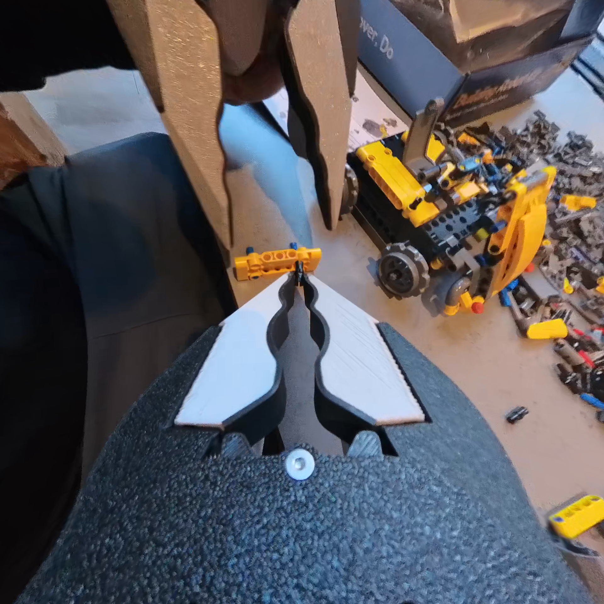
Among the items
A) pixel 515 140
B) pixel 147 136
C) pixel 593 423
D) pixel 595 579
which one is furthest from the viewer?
pixel 147 136

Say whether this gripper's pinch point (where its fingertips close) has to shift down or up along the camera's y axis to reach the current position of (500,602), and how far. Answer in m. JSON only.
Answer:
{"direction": "down", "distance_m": 0.057}

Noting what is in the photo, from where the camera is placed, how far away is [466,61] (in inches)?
8.94

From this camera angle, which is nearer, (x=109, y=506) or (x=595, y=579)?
(x=109, y=506)

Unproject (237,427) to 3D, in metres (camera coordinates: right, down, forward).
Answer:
(-0.016, 0.031, 0.064)

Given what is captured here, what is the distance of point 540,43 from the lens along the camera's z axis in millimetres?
243

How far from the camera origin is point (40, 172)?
10.99 inches

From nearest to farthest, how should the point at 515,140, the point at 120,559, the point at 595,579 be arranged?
the point at 120,559
the point at 595,579
the point at 515,140

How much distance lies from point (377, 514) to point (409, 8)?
36.6 cm

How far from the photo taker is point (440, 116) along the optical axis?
248 millimetres

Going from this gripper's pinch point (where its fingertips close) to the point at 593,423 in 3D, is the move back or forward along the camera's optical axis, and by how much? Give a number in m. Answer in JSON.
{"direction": "forward", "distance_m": 0.031}

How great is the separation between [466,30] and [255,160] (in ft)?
0.703

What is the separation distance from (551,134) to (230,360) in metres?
0.449

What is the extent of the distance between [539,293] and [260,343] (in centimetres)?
23.6

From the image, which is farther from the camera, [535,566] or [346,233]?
[346,233]

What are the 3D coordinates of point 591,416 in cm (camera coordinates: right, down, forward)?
(21.2, 8.4, 18.6)

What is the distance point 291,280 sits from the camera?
0.126m

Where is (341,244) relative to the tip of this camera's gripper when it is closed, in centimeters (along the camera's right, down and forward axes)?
(3.2, -3.2, 4.9)

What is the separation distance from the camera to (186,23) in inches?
3.86

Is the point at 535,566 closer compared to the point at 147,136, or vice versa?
the point at 535,566

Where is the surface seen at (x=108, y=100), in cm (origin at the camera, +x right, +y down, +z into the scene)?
(-83.1, -86.5, 109.0)

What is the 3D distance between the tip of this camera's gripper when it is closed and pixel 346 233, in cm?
7.7

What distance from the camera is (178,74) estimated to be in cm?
10.2

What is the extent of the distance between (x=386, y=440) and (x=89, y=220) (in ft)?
1.039

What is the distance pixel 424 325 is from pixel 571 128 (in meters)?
0.375

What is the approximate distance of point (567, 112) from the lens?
339 millimetres

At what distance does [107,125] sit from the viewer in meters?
1.042
